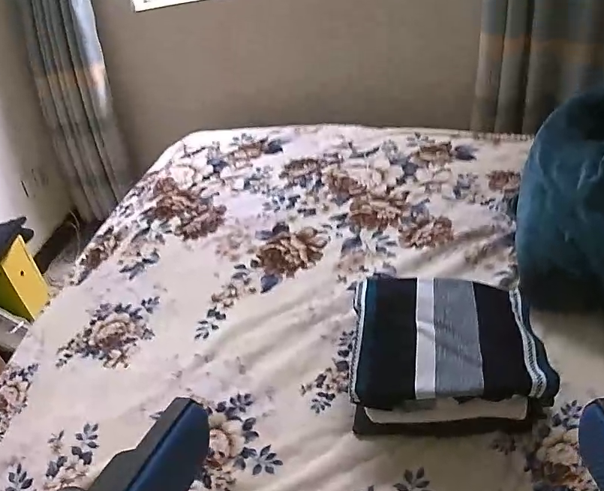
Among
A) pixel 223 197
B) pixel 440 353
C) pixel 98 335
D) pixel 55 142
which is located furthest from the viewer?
pixel 55 142

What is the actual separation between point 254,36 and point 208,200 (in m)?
0.716

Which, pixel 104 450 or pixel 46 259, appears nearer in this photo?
pixel 104 450

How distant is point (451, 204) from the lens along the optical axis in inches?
41.09

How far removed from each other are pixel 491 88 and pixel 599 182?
2.265 feet

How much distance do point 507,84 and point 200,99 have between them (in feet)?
3.775

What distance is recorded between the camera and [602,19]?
1.087 meters

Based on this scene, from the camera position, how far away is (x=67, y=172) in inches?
75.04

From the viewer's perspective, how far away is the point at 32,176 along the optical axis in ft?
5.912

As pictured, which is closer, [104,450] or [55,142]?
[104,450]

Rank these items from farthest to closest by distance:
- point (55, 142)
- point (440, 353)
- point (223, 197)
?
point (55, 142), point (223, 197), point (440, 353)

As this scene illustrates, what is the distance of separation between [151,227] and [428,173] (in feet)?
2.419

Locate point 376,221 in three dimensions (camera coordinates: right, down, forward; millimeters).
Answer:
(168, -54, 1032)

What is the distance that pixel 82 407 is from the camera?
2.410 feet

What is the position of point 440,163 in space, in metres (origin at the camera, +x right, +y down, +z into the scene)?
(0.366, -0.224, 1.178)

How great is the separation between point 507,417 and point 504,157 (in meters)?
0.812

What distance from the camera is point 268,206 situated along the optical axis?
1141 millimetres

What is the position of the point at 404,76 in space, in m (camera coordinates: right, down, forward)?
(0.336, -0.592, 1.490)

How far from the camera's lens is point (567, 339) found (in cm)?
70.8

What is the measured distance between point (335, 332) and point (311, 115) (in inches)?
42.68

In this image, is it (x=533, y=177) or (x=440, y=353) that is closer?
(x=440, y=353)

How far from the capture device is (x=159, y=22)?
1579 mm

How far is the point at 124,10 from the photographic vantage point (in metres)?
1.569
